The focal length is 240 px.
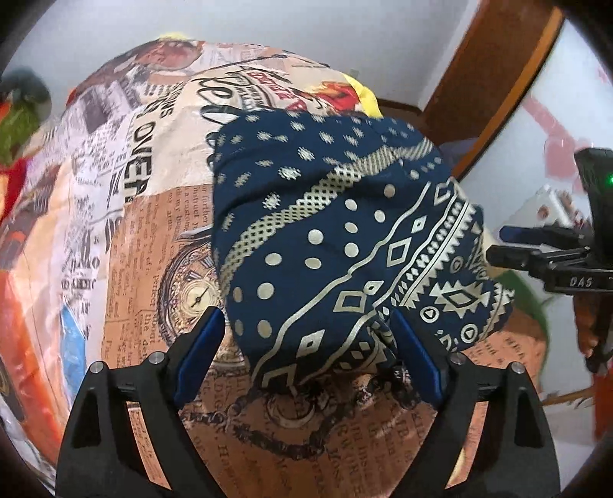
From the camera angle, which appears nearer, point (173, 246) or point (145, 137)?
point (173, 246)

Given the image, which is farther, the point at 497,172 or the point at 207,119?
the point at 497,172

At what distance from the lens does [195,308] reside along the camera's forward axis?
0.178 meters

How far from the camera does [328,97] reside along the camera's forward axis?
40.4 cm

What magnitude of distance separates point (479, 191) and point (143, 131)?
4.652 ft

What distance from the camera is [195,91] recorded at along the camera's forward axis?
274 millimetres

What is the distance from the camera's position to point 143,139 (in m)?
0.248

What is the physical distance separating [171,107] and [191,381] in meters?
0.349

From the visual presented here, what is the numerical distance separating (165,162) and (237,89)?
0.509ft

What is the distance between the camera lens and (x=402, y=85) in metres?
1.601

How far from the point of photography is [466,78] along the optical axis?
4.005 feet

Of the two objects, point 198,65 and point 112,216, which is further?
point 198,65

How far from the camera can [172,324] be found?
0.568 ft

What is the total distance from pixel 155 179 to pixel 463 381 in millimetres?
340

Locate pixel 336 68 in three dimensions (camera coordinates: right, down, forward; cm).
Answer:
(20.5, -128.2, 133.2)

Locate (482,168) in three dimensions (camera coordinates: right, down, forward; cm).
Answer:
(94.5, -42.0, 95.7)

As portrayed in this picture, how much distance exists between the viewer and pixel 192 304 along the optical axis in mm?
180
